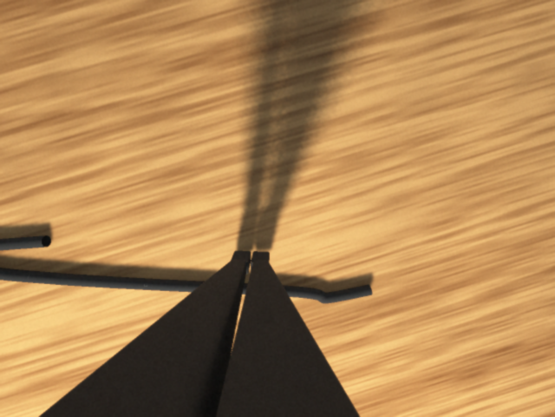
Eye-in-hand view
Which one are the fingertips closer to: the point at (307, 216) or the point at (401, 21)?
the point at (307, 216)
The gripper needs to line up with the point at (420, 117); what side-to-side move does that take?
right by 10.0 cm
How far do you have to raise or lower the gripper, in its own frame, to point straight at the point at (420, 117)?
up by 8.1 cm
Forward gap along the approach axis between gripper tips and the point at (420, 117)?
about 1.2 cm
